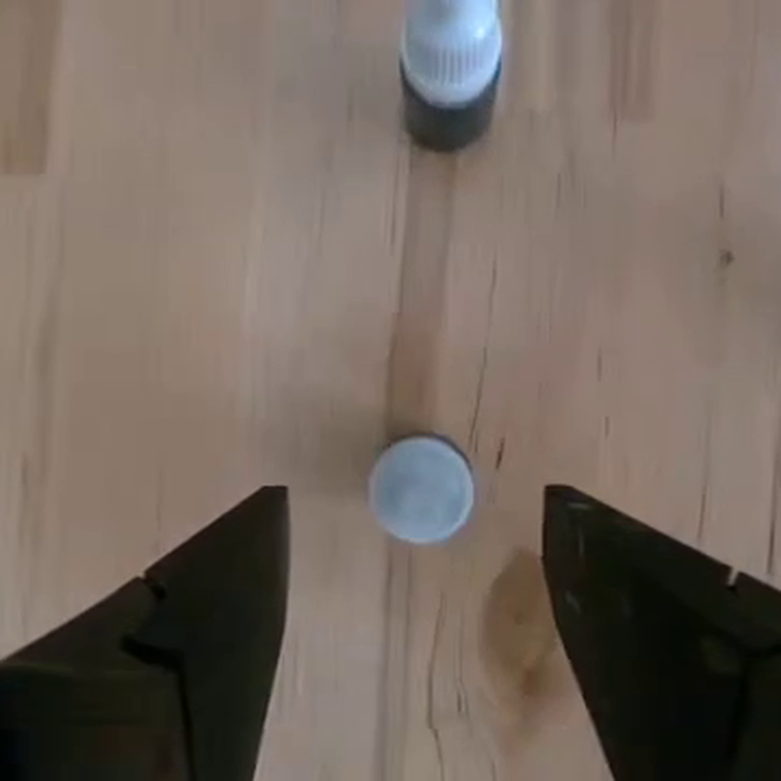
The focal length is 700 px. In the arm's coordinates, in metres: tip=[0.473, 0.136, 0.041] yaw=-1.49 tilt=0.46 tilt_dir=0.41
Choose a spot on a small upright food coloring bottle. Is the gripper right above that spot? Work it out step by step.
Small upright food coloring bottle: at (424, 487)
Spot straight below the gripper: (418, 511)
Error right in the image ≈ 0.001 m
Error up in the image ≈ 0.004 m
Image right, in the arm's axes = (cos(yaw), sin(yaw)) = (cos(-1.49), sin(-1.49)) = (0.081, -0.997)
Image up, in the arm's axes = (-sin(yaw), cos(yaw)) = (0.997, 0.081)
Move = error right * image right + error up * image up = 0.001 * (0.081, -0.997) + 0.004 * (0.997, 0.081) = (0.004, -0.001) m
Goal = tip + move = (0.473, 0.136) + (0.004, -0.001) = (0.477, 0.135) m
Distance to move = sqrt(0.004^2 + (-0.001)^2) = 0.004 m
Lined up (within 0.02 m)? 0.004 < 0.02, so yes
